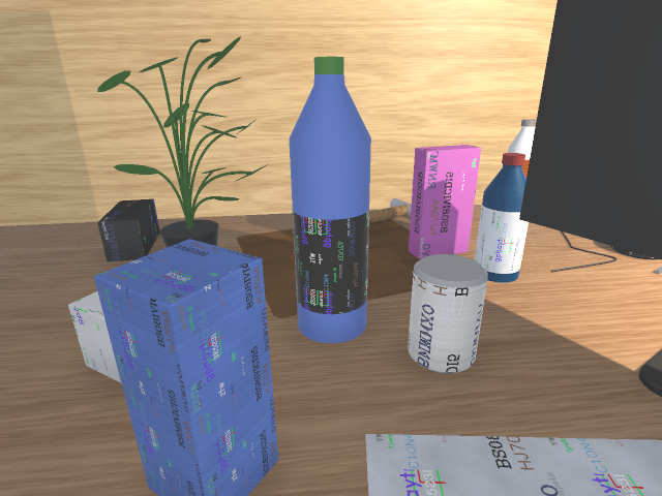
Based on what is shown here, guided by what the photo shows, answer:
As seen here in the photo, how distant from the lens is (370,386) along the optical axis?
41.8cm

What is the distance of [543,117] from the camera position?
514mm

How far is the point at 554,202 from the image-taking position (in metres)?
0.525

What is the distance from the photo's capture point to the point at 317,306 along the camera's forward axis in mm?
472

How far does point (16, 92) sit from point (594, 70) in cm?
115.4

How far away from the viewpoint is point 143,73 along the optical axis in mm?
970

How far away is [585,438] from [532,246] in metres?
0.462

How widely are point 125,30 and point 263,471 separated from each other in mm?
999

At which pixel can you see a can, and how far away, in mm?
(446,312), 403 mm

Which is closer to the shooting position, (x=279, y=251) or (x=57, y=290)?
(x=57, y=290)

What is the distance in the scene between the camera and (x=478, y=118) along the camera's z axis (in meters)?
1.101

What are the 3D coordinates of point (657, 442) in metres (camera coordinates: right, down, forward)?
(0.279, 0.167, 0.350)

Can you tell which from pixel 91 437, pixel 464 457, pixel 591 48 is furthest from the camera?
pixel 591 48

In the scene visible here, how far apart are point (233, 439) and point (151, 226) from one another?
0.597 meters

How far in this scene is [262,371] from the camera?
0.963 feet

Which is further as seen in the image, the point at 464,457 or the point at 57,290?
the point at 57,290

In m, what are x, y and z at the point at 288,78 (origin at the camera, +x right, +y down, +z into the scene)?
(-0.106, -0.420, 1.009)

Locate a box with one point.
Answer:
(194, 367)

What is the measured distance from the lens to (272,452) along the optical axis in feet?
1.074
